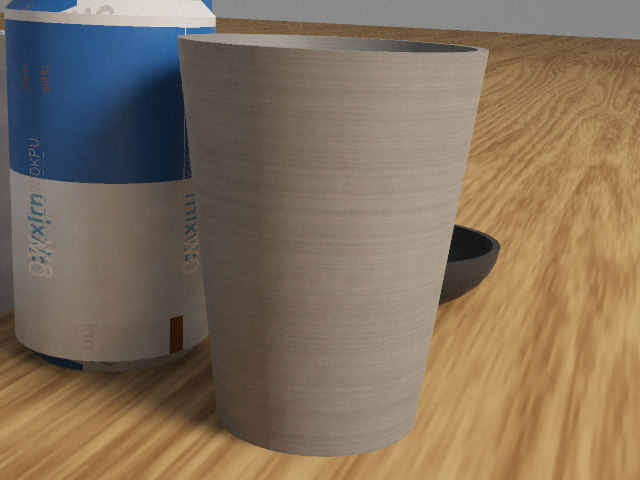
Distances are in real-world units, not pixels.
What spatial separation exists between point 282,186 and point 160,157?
0.246ft

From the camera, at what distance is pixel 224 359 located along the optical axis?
0.899 ft

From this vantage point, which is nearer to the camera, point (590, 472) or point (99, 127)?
point (590, 472)

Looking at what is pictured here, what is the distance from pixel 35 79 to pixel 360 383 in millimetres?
136

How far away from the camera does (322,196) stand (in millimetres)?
243

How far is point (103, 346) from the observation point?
0.31m

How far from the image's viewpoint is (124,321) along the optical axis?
31.3cm

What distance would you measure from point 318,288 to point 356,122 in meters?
0.04

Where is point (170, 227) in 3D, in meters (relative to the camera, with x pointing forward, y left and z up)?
(0.313, 0.048, 0.004)

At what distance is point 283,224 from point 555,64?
2061mm

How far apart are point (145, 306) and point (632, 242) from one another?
318 millimetres

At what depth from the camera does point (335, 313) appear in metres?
0.25

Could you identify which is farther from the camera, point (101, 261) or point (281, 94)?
point (101, 261)

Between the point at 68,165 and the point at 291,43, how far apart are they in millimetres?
79

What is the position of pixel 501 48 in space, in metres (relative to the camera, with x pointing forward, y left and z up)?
(2.897, -0.540, 0.569)

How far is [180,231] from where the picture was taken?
12.47 inches

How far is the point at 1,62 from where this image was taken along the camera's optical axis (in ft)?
1.18

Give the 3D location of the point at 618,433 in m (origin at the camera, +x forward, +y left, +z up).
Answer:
(0.293, -0.090, -0.058)

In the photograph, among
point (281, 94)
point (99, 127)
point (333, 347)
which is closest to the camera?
point (281, 94)

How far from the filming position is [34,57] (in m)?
0.30

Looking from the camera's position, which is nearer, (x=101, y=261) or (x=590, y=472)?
(x=590, y=472)

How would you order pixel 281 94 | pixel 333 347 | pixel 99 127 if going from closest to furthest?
pixel 281 94, pixel 333 347, pixel 99 127

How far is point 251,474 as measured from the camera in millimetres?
258
